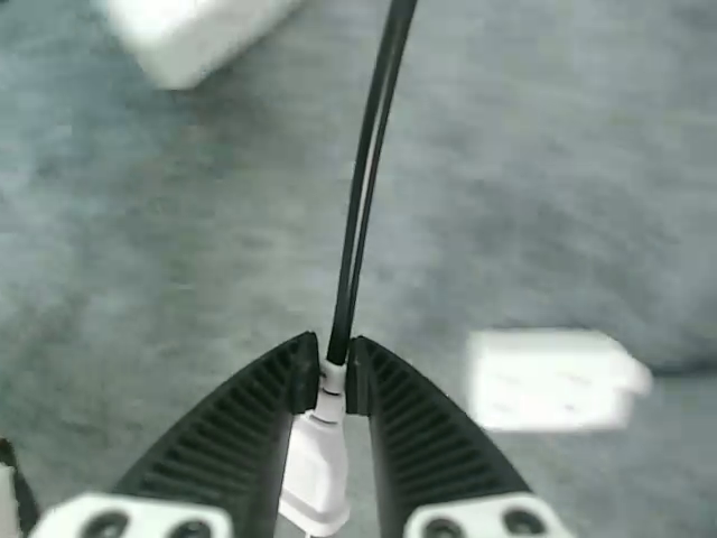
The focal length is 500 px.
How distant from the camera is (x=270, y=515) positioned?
89 millimetres

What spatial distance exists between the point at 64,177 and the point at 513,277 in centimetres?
15.9

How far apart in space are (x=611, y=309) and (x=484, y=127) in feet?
0.26

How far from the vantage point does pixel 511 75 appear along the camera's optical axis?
16.1cm

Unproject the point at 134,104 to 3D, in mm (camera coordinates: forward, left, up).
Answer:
(166, 76, 54)

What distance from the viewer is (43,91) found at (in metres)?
0.17

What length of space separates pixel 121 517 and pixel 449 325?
0.13m

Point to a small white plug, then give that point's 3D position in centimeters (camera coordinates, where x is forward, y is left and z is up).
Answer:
[315, 472], at (13.2, 1.4, -5.3)

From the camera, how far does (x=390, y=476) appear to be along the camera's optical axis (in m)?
0.09

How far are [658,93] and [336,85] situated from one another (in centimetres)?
10.3

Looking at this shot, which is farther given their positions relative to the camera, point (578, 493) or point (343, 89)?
point (578, 493)

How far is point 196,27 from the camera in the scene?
132 millimetres

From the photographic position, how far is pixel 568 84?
161 mm

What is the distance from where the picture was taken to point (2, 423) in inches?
7.91

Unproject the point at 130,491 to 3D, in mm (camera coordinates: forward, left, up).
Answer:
(79, 37, -34)

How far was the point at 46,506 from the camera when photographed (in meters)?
0.21

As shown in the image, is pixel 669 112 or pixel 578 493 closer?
pixel 669 112
